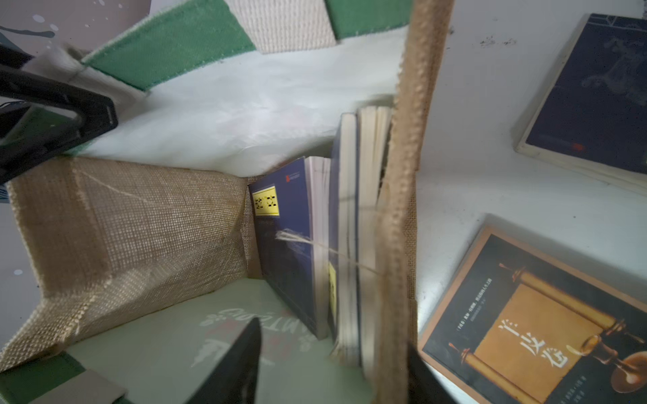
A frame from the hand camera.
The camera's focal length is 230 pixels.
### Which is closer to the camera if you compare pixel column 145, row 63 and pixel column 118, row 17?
pixel column 145, row 63

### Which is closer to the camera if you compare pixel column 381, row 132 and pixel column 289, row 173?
pixel column 381, row 132

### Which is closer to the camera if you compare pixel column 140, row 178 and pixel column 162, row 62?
pixel column 162, row 62

